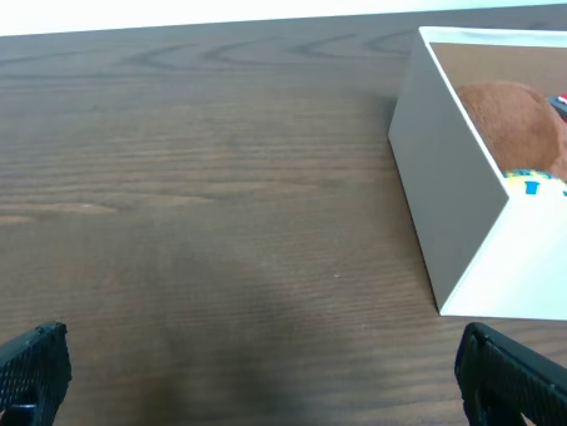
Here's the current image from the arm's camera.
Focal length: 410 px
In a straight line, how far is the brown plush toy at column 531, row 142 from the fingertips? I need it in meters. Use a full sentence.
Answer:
The separation between the fingertips and the brown plush toy at column 531, row 142 measures 0.239 m.
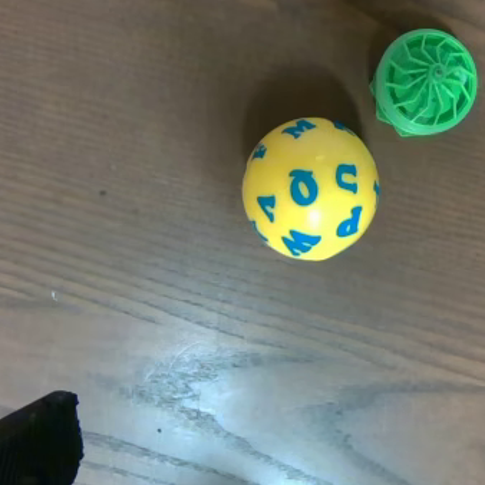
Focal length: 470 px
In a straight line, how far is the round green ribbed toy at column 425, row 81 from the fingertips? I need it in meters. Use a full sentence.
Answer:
The separation between the fingertips and the round green ribbed toy at column 425, row 81 measures 0.188 m.
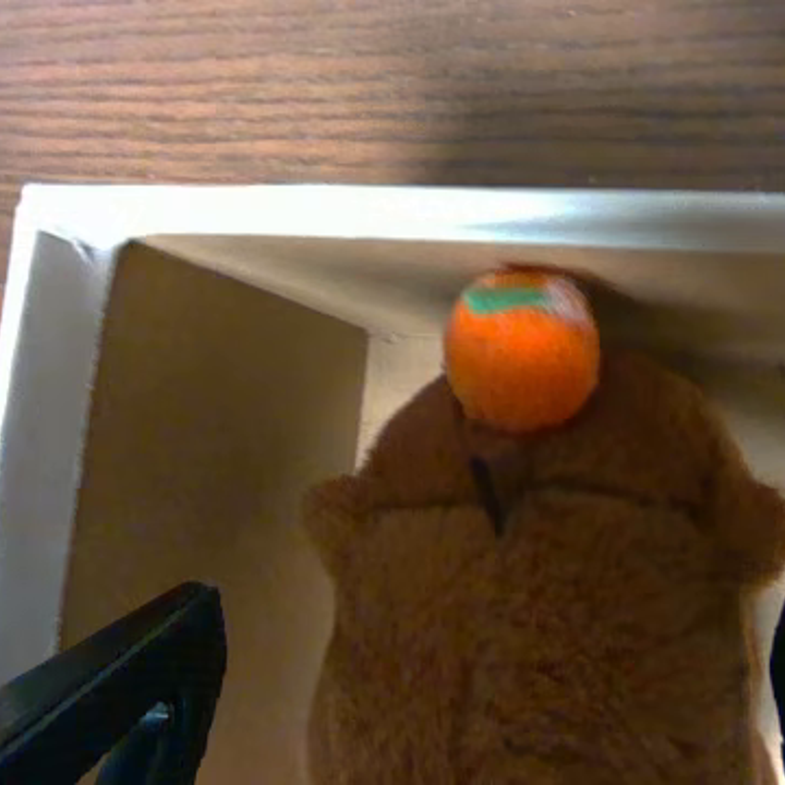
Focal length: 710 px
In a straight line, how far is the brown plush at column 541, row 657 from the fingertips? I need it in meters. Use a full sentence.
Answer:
The separation between the fingertips and the brown plush at column 541, row 657 measures 0.011 m.
